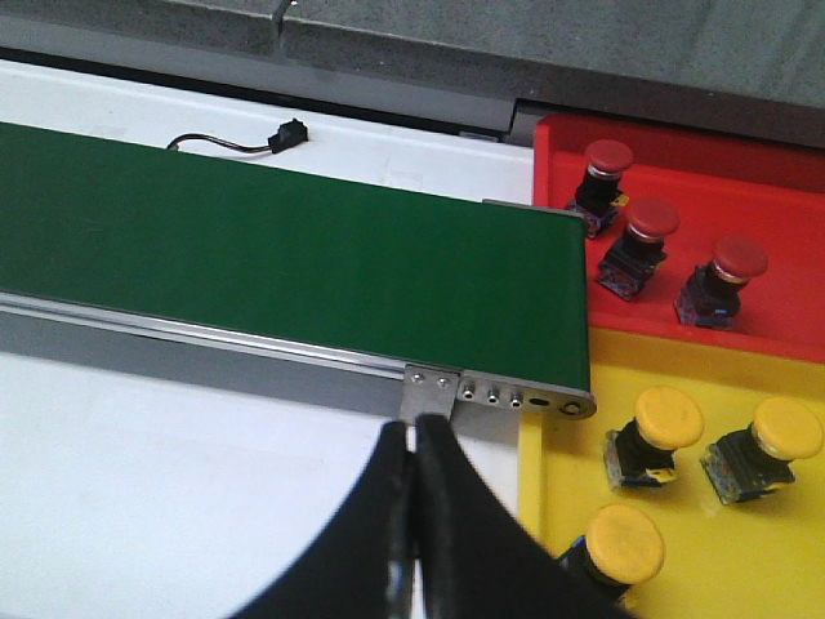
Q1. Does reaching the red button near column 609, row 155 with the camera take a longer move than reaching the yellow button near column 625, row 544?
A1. Yes

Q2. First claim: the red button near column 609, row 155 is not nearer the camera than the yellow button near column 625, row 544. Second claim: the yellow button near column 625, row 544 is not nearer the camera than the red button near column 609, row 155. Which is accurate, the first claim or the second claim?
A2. The first claim

